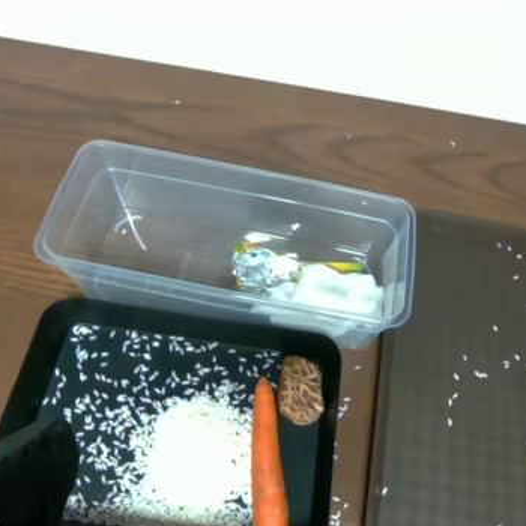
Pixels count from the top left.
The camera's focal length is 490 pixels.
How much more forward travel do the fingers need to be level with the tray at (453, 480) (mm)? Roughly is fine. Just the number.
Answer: 244
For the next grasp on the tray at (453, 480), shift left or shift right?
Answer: right
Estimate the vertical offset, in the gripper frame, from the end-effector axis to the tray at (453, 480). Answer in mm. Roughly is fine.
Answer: down: 294
